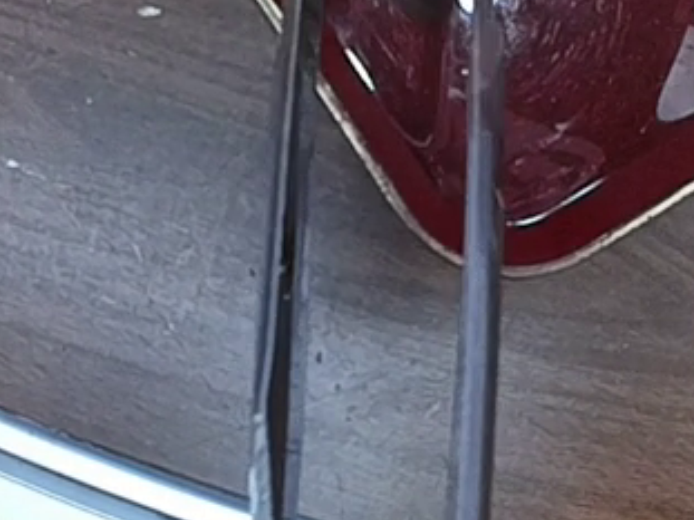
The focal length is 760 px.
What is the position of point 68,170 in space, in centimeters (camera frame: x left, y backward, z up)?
(7.3, -18.8, 2.3)

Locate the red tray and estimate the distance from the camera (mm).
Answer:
(603, 170), 175 mm

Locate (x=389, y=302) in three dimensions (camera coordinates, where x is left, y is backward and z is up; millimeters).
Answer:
(-11, -189, -11)

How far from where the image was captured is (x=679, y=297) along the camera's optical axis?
0.18 m

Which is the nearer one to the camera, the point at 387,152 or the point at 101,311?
the point at 387,152

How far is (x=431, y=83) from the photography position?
0.17 m

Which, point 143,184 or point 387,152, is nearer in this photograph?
point 387,152

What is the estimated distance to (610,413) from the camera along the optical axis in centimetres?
19.1

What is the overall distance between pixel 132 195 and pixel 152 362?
0.148ft

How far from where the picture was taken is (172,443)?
0.664 feet

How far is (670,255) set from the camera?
0.18 meters

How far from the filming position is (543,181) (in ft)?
0.58

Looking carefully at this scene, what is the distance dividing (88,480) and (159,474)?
0.02 m

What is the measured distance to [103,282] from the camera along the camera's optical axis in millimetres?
194

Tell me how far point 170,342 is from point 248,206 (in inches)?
1.68

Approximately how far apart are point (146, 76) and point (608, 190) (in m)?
0.12

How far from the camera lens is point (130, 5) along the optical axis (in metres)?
0.18
